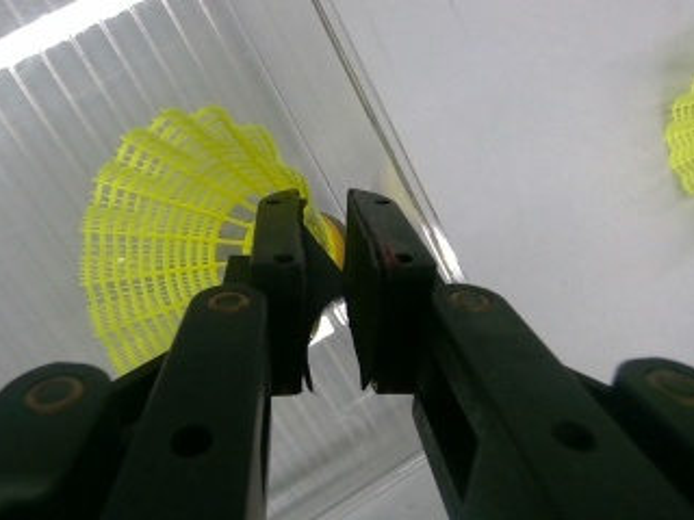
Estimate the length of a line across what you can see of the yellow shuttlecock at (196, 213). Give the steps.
Actual size ≈ 7.6 cm
Endpoints: (82, 277), (285, 165)
Size in pixels = √((285 − 82)² + (277 − 165)²) = 232 px
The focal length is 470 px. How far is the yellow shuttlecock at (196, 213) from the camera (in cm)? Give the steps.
Depth = focal length × actual size / size in pixels = 470 × 7.6 / 232 = 15.4 cm
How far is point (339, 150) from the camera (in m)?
0.165
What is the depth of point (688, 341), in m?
0.210
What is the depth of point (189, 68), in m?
0.152
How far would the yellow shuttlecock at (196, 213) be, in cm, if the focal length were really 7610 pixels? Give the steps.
Depth = focal length × actual size / size in pixels = 7610 × 7.6 / 232 = 249.3 cm
